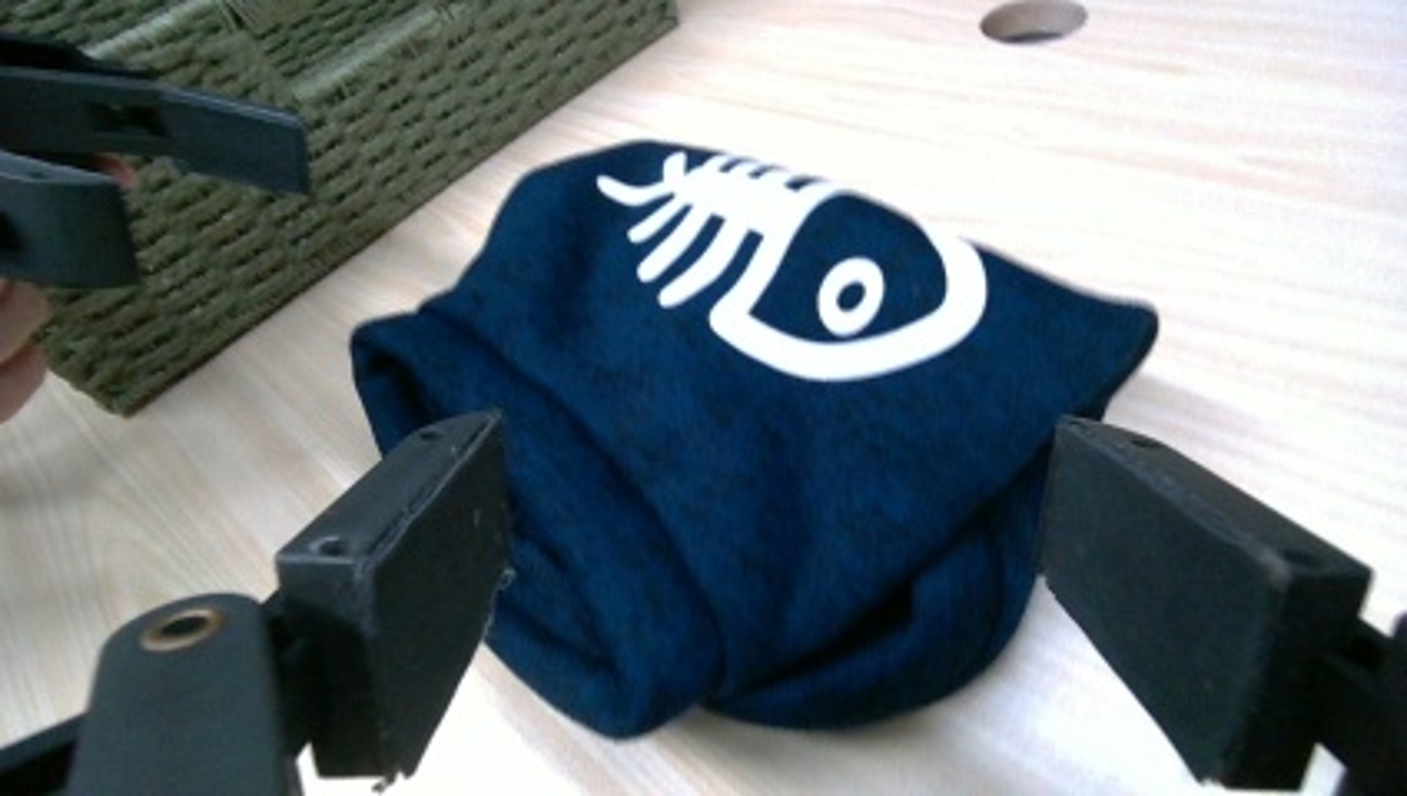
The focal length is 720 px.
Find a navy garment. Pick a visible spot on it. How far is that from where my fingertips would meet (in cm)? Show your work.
Where the fingertips would meet: at (759, 439), depth ≈ 11.2 cm
Navy garment: at (784, 386), depth ≈ 19.7 cm
Forward = object depth - fingertip depth = 19.7 - 11.2 = 8.5 cm
Right of the fingertips ≈ 1.4 cm
Down from the fingertips ≈ -1.0 cm
Straight-line distance = √(forward² + right² + down²) = √(8.5² + 1.4² + (-1.0)²) = 8.7 cm
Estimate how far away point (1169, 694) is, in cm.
7.4
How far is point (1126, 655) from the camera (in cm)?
8.1
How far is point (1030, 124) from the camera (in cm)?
30.7
